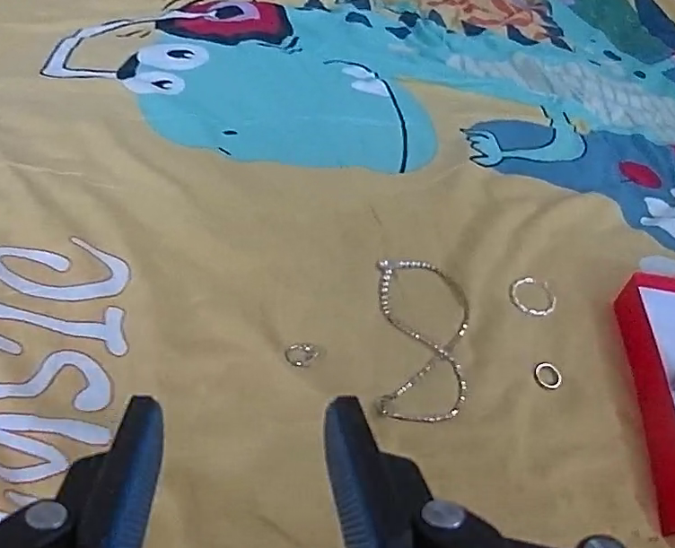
> Depth to the yellow bed cover at pixel [163, 220], please. (Unit: millimetres) Format: JSON
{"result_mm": 412}
> Which one is less deep in the scene, the spot at [542, 213] or the red box at pixel [668, 489]? Format: JSON
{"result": "red box at pixel [668, 489]"}
> Is the spot at [349, 140] more in the foreground than the spot at [294, 507]? Format: JSON
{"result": false}
> How far into the scene is the spot at [138, 326], counting from the camera (millimetres)? Format: JSON
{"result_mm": 339}
> Estimate the distance from the camera to the spot at [311, 321]. (Unit: millimetres) Format: JSON
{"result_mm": 369}
> From the camera, how far is the spot at [405, 9] (millimetres)? Format: JSON
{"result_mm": 864}
> How much distance separates the camera from the spot at [532, 456] (millimetres)? Format: JSON
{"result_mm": 320}
